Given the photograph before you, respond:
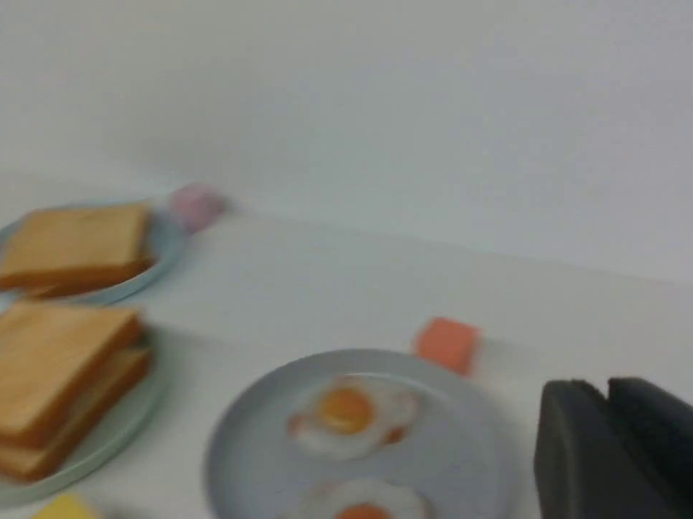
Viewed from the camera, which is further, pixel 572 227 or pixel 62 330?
pixel 572 227

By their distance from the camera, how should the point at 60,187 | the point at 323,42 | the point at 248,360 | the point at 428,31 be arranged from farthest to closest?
the point at 60,187 → the point at 323,42 → the point at 428,31 → the point at 248,360

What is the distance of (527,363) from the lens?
0.488m

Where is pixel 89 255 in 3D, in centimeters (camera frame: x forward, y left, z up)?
(57.2, 22.5, 0.3)

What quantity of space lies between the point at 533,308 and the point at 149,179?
439 millimetres

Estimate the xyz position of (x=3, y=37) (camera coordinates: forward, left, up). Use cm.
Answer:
(70.7, 36.9, 24.0)

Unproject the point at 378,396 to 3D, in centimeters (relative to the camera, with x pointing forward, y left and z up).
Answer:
(44.8, -2.2, -9.4)

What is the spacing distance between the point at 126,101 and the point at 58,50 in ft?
0.289

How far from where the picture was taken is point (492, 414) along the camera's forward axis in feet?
1.394

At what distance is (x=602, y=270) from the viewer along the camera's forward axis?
0.593 meters

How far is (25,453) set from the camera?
39.8 cm

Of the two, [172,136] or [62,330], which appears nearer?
[62,330]

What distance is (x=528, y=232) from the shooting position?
1.972ft

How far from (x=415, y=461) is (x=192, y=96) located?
43.0 cm

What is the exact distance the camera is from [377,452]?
0.414 meters

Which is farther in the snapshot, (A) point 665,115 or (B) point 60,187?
(B) point 60,187

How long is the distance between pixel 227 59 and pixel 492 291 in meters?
0.326

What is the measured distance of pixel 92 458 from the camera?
399mm

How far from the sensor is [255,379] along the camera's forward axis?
483mm

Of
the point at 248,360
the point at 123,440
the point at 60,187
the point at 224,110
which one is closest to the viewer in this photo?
the point at 123,440

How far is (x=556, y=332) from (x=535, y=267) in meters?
0.096

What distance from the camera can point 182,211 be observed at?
66.0 cm

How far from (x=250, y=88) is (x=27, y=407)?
35.9cm
